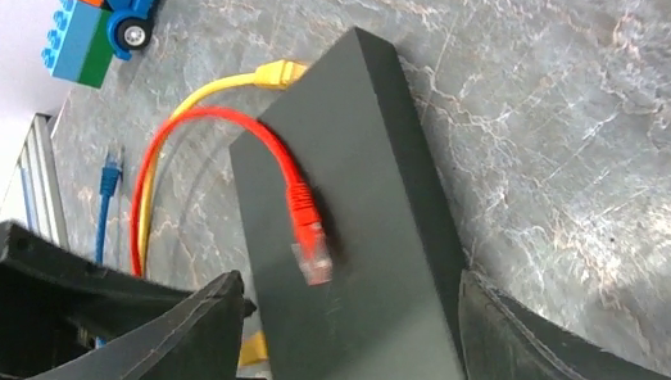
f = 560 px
Give me the range from the camera to pixel x=282, y=129. Answer: Around 25.9 cm.
Give me the range from the camera to pixel x=651, y=378. Answer: Around 7.5 cm.
Give me the range from the camera to pixel x=549, y=12. Answer: Around 19.4 cm.
Give me the range from the camera to pixel x=330, y=345. Answer: Around 21.7 cm.
Give me the range from the camera to pixel x=150, y=143. Answer: Around 42.8 cm.
